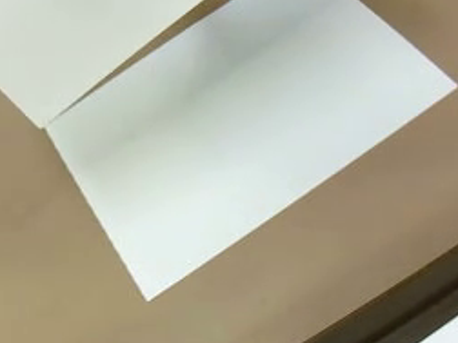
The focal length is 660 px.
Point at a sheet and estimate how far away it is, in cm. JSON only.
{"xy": [273, 93], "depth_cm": 52.8}
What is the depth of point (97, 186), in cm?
54.2
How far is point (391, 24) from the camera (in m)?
0.52
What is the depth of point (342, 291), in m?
0.44
